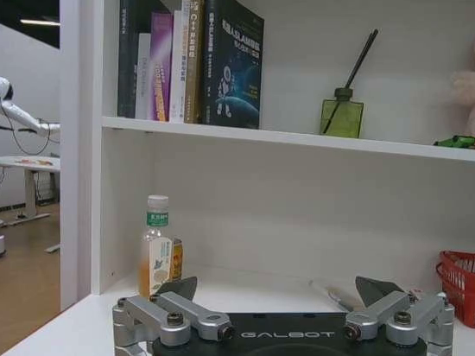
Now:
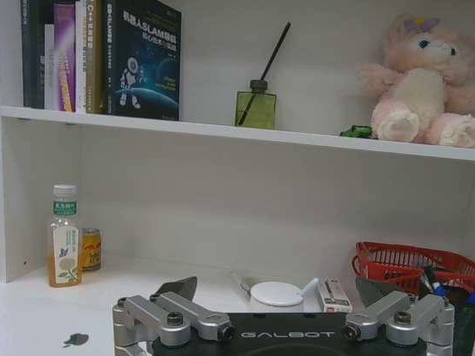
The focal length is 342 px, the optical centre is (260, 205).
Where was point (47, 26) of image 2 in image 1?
[141, 35]
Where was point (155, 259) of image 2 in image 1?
[228, 268]
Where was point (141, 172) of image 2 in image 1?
[216, 180]
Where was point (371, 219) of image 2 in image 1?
[453, 228]
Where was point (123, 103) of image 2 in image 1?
[219, 112]
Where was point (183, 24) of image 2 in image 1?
[265, 31]
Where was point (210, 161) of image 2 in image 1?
[288, 169]
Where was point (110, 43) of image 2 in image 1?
[210, 52]
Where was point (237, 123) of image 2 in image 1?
[321, 132]
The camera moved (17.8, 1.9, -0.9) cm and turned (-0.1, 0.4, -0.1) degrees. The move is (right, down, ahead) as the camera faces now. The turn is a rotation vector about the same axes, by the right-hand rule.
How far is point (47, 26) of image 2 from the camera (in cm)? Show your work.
In image 1: (141, 35)
Lens distortion: small
Corrected for the turn = (141, 35) rotated by (0.1, -0.4, 0.1) degrees = (139, 34)
Parallax in x = 139 - 47 = 92 px
Pixels from centre = 139 - 260 = -121 px
Depth = (focal length * move right - pixels from centre * move ahead) / parallax = (342 * 17.8 - (-121) * (-0.9)) / 92 = (6087.6 - 108.9) / 92 = 5978.7 / 92 = 65.0 cm
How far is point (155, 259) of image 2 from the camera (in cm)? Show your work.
In image 1: (228, 268)
Lens distortion: small
Corrected for the turn = (228, 268) rotated by (0.1, -0.4, 0.1) degrees = (225, 267)
Parallax in x = 225 - 155 = 70 px
Pixels from centre = 225 - 260 = -35 px
Depth = (focal length * move right - pixels from centre * move ahead) / parallax = (342 * 17.8 - (-35) * (-0.9)) / 70 = (6087.6 - 31.5) / 70 = 6056.1 / 70 = 86.5 cm
